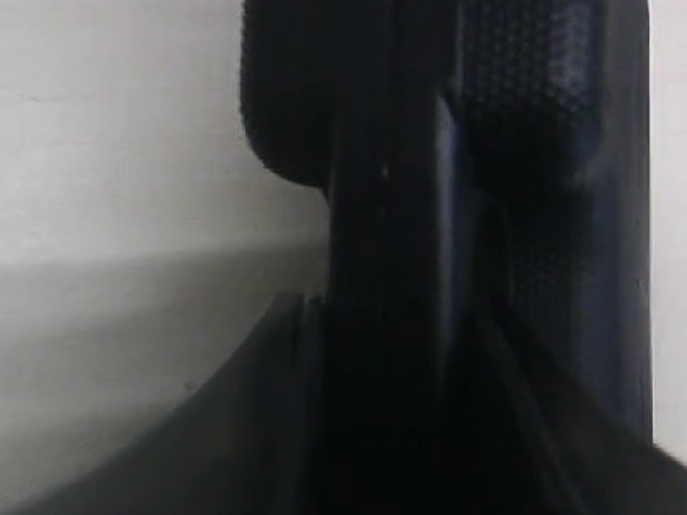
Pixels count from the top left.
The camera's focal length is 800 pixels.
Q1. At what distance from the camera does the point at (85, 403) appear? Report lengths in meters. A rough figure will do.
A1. It's 0.26 m away.

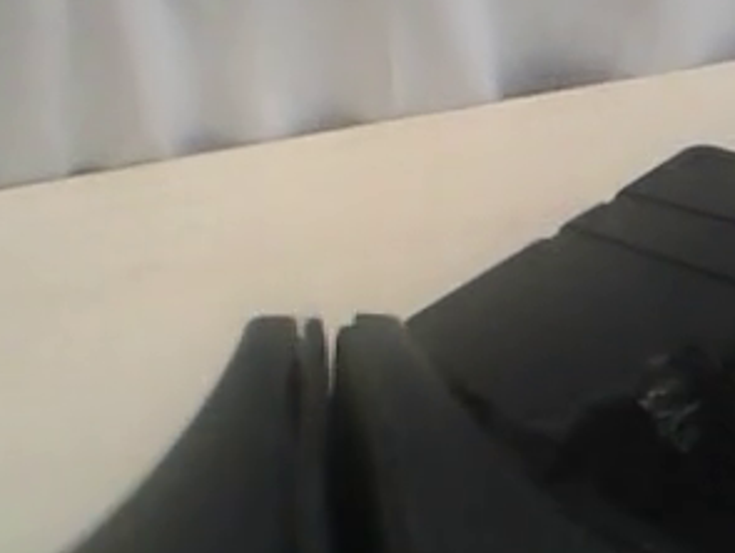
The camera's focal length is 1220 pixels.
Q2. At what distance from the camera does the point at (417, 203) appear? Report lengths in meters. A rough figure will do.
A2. It's 0.63 m away.

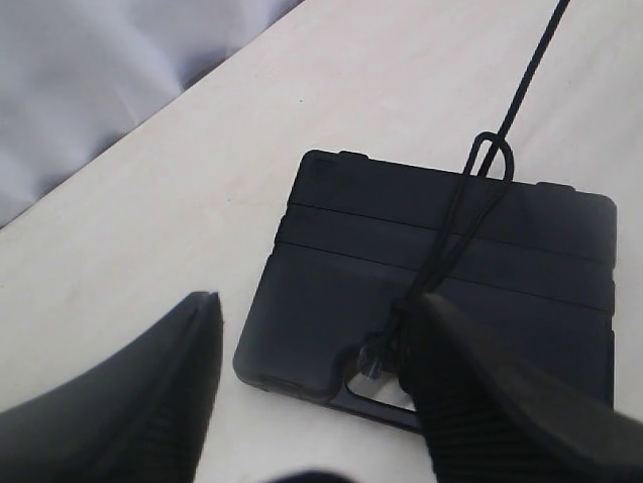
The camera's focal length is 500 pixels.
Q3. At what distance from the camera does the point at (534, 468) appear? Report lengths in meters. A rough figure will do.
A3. It's 0.07 m away.

